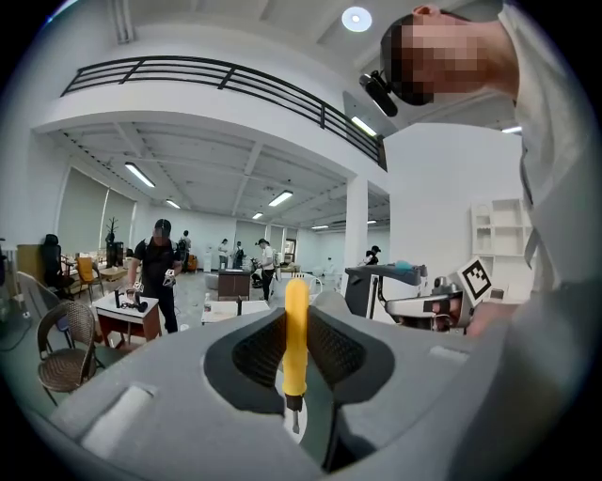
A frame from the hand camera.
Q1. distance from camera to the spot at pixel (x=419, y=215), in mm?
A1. 1957 mm

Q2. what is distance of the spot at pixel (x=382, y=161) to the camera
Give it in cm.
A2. 271.2 cm

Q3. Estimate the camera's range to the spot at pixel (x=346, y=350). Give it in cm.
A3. 6.2 cm

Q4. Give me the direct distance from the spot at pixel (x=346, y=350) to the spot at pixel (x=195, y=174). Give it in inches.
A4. 148.2 in

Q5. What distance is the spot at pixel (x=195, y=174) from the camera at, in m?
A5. 2.619 m

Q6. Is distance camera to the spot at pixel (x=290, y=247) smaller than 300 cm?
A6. no

